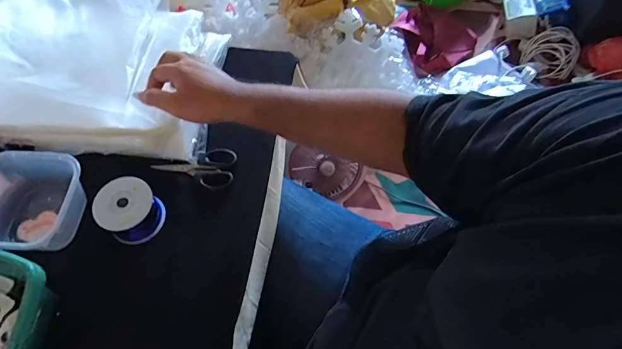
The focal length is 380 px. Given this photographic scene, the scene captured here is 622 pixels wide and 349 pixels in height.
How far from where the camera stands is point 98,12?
56.5 centimetres

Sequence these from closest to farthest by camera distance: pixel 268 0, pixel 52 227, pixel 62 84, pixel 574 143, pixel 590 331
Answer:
pixel 590 331 < pixel 574 143 < pixel 52 227 < pixel 62 84 < pixel 268 0

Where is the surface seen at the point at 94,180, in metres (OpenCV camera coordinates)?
(-0.283, 0.008, 0.503)

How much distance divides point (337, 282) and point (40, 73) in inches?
19.35

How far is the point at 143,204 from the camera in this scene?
46.0cm

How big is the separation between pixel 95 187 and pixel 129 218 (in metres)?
0.096

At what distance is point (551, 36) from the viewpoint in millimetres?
1326

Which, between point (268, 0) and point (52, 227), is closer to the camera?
point (52, 227)

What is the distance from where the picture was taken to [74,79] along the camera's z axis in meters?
0.527

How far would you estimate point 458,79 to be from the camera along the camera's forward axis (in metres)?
1.304

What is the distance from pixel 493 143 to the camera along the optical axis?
321mm

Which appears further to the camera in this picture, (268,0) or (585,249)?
(268,0)

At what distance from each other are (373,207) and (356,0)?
651mm

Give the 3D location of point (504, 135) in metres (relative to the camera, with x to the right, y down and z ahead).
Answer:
(0.159, -0.032, 0.317)

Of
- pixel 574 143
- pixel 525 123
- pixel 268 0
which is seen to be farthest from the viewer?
pixel 268 0

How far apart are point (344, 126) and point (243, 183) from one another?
6.47 inches

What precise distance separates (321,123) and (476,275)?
0.230 m

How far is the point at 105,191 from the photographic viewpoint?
0.454m

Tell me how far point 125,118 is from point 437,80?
1.053m

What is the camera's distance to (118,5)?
56.1cm

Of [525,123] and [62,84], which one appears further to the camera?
[62,84]

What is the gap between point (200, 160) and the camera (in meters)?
0.530

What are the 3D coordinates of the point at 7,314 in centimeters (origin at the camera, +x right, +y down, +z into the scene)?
(-32.1, 14.9, 40.8)
